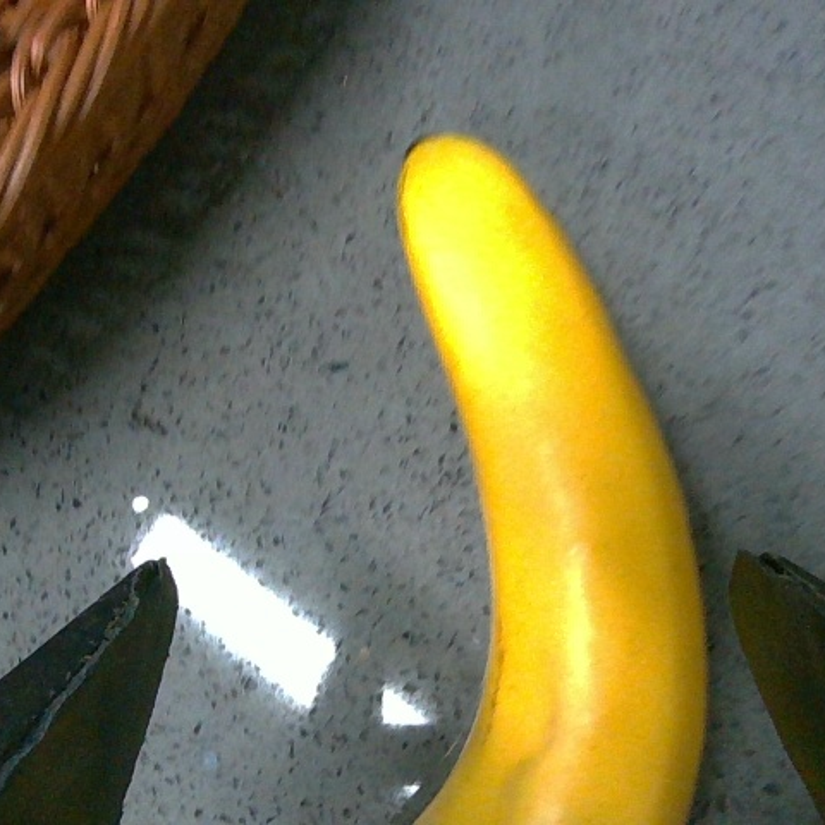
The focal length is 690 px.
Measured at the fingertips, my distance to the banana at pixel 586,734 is 44 millimeters.
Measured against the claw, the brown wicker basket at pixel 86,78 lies left.
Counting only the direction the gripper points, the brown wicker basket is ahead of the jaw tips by 74 millimeters.
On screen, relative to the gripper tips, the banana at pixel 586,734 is lower.
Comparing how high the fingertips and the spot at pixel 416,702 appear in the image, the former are higher.
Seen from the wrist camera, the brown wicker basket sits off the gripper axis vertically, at 61 millimeters up.
